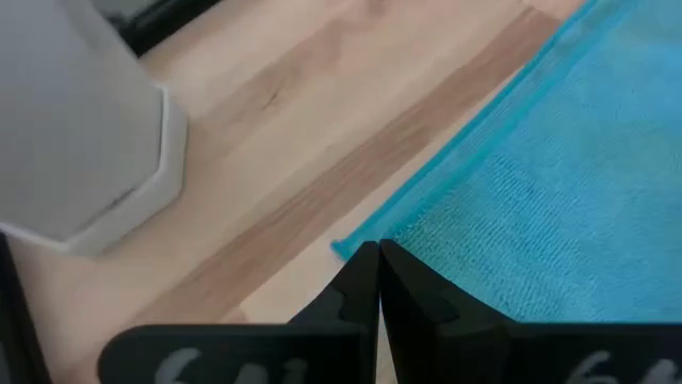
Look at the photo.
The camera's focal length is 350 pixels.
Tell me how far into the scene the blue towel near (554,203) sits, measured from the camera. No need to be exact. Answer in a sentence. The blue towel near (554,203) appears at a camera distance of 18 cm.
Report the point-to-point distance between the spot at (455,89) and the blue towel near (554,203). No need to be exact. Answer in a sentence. The actual distance between the spot at (455,89) and the blue towel near (554,203) is close to 9 cm.
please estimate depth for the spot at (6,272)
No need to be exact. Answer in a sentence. In camera coordinates, the spot at (6,272) has a depth of 22 cm.
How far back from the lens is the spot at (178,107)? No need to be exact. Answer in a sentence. Along the camera's viewing axis, the spot at (178,107) is 23 cm out.
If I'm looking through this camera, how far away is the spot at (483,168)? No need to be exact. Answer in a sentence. By my estimate, the spot at (483,168) is 19 cm from the camera.
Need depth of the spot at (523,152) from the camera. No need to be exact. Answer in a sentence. The spot at (523,152) lies at roughly 19 cm from the camera.
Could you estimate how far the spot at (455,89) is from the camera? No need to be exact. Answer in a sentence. From the lens, the spot at (455,89) is about 22 cm away.
